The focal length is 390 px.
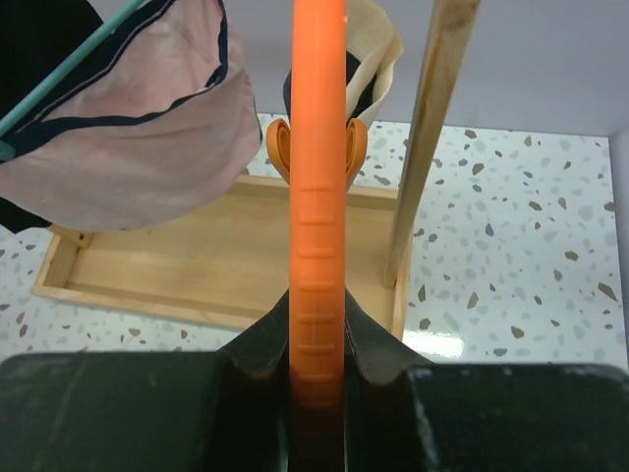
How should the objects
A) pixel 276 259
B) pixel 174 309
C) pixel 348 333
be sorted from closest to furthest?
pixel 348 333 < pixel 174 309 < pixel 276 259

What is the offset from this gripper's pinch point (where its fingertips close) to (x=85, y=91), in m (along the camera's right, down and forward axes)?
(-0.181, -0.133, 0.145)

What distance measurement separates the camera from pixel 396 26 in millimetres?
503

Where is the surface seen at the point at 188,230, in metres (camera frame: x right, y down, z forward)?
(-0.226, -0.019, 0.650)

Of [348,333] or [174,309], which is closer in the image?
[348,333]

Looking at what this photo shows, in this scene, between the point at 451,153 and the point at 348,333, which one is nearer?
the point at 348,333

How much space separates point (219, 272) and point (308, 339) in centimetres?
57.2

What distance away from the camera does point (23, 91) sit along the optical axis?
35.0 cm

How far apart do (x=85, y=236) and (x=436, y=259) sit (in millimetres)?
584

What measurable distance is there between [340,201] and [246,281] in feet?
1.837

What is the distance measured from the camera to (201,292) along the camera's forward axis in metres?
0.614

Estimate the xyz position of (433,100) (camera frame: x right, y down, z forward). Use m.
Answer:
(0.064, -0.081, 0.220)

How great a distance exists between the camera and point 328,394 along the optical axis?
0.075 m

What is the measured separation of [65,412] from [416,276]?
58.9cm

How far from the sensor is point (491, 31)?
491mm

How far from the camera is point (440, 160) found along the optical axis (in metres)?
0.654

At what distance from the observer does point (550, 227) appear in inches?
23.59

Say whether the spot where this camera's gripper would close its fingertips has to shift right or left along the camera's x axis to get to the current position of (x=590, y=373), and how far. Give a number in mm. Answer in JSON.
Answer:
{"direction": "right", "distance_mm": 25}

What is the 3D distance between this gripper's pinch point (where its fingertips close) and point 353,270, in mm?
456

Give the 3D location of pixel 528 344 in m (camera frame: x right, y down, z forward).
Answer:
(0.294, 0.147, 0.548)

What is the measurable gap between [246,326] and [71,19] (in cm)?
39.7

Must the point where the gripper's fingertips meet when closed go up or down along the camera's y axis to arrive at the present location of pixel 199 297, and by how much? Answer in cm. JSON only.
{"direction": "down", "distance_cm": 7.0}

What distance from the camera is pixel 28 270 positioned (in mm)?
662

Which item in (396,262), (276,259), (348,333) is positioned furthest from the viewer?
(276,259)

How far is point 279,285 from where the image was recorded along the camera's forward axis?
605mm

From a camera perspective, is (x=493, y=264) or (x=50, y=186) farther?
(x=493, y=264)
